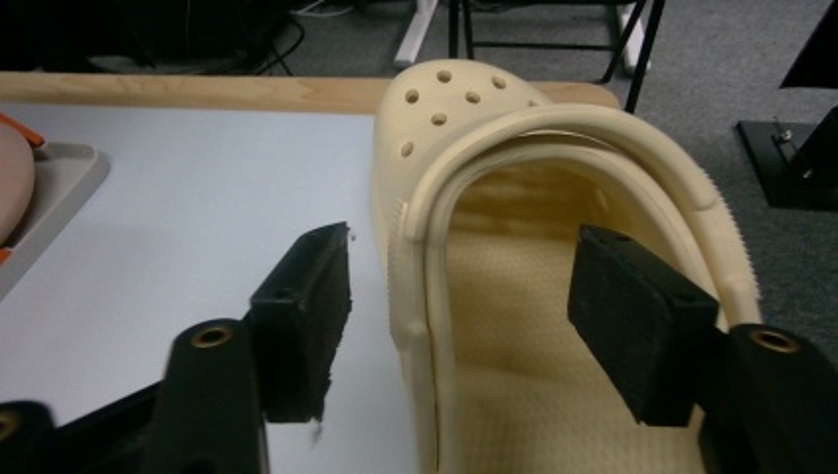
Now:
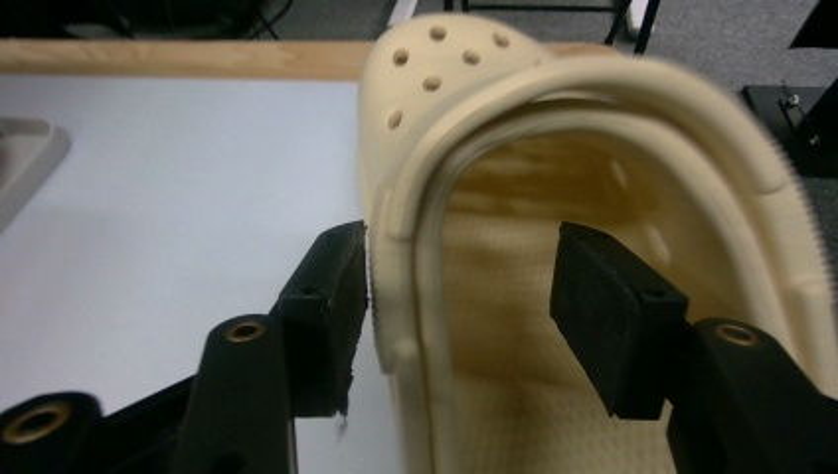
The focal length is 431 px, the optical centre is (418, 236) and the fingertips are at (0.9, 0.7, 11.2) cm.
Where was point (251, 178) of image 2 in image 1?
[274, 200]
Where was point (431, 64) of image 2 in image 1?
[438, 102]
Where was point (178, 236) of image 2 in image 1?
[208, 249]
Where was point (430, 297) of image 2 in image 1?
[437, 288]
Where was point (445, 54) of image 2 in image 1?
[450, 94]
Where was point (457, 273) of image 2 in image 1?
[458, 283]
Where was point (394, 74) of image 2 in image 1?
[406, 110]
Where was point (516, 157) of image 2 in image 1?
[512, 183]
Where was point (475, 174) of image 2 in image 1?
[475, 197]
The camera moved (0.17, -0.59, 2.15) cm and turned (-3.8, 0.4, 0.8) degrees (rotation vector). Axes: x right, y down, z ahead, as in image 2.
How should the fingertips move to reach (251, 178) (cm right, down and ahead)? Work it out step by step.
Match in image 1: (274, 200)
Lens distortion: small
With the camera's turn undone = (274, 200) rotated by (3.8, -0.4, -0.8) degrees = (269, 173)
Disparity in x = 269 - 251 = 18 px
Pixels from centre = 269 - 418 = -149 px
Depth = (focal length × move right - pixels from centre × move ahead) / disparity = (431 × 0.17 - (-149) × 2.15) / 18 = (73.27 - (-320.35)) / 18 = 393.62 / 18 = 21.9 cm
Right of the camera = (x - centre x) × depth / focal length = (251 - 418) × 21.9 / 431 = -8.5 cm
Down from the camera = (y - centre y) × depth / focal length = (178 - 236) × 21.9 / 431 = -2.9 cm
From the fingertips = (right, down, depth) - fingertips = (-8.5, -2.9, 21.9) - (0.9, 0.7, 11.2) = (-9.4, -3.6, 10.7) cm
Would the fingertips close on that exact spot? no
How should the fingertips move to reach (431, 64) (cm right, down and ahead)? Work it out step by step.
Match in image 1: (438, 102)
Lens distortion: small
With the camera's turn undone = (438, 102) rotated by (3.8, -0.4, -0.8) degrees = (433, 70)
Disparity in y = 70 - 64 = 6 px, too small to triangulate
Depth ≈ 15.3 cm
Right of the camera = (x - centre x) × depth / focal length = (431 - 418) × 15.3 / 431 = 0.5 cm
Down from the camera = (y - centre y) × depth / focal length = (64 - 236) × 15.3 / 431 = -6.1 cm
From the fingertips = (right, down, depth) - fingertips = (0.5, -6.1, 15.3) - (0.9, 0.7, 11.2) = (-0.4, -6.8, 4.1) cm
Would the fingertips close on that exact spot? no
